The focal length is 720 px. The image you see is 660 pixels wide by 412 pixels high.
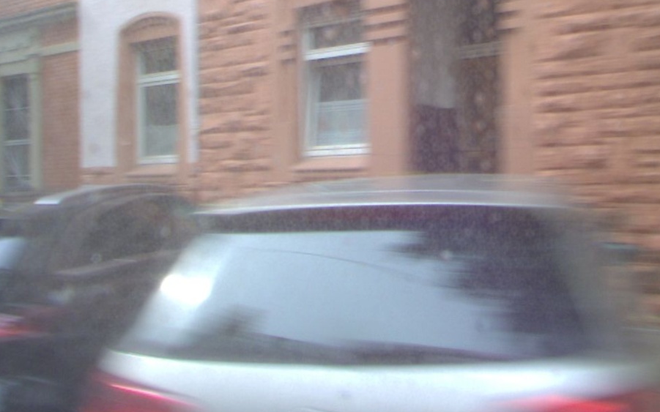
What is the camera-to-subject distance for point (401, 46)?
27.8ft

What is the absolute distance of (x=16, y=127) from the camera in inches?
568

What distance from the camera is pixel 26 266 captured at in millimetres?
3449

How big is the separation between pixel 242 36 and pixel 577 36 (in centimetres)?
486

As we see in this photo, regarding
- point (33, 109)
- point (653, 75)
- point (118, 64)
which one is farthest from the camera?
point (33, 109)

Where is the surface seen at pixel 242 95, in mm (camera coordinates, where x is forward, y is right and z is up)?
(10207, -1187, 1486)

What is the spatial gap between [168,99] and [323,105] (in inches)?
148

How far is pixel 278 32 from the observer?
9.73 metres

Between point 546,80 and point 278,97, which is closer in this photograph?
point 546,80

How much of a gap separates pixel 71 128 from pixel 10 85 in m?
2.33

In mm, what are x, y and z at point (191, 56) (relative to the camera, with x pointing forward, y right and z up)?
(11174, -2048, 2171)

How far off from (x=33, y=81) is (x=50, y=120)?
0.83 metres

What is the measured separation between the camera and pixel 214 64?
1058cm

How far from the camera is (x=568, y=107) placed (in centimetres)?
716

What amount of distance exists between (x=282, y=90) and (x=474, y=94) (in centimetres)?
263

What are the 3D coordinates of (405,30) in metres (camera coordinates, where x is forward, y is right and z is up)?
(8.51, 0.92, 2.03)

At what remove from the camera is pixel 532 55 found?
7.42 meters

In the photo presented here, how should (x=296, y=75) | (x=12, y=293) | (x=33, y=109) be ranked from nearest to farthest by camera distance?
1. (x=12, y=293)
2. (x=296, y=75)
3. (x=33, y=109)

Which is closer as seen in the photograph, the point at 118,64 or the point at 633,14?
the point at 633,14

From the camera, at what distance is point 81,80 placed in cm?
1289

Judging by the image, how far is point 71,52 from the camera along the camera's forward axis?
13071 millimetres

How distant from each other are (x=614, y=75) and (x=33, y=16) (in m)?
10.7

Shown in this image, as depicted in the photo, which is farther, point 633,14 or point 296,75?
point 296,75
